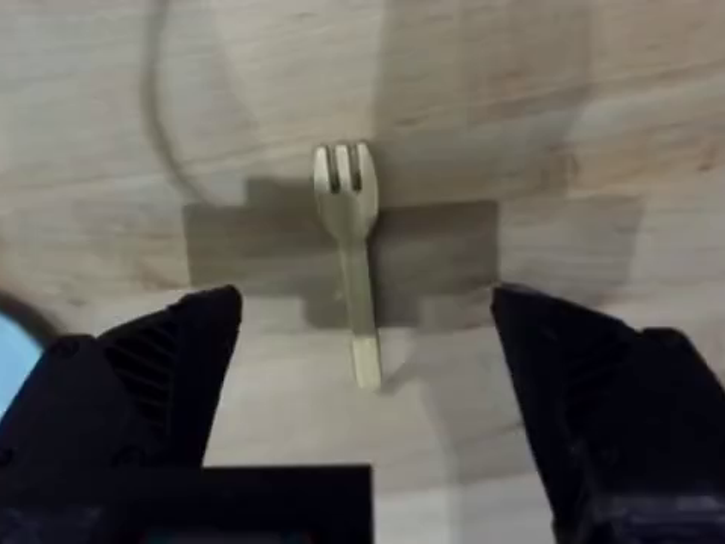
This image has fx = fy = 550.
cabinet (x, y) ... Not in view.
the point at (662, 21) observed depth ... 20.2 cm.
wooden fork (x, y) ... (352, 280)
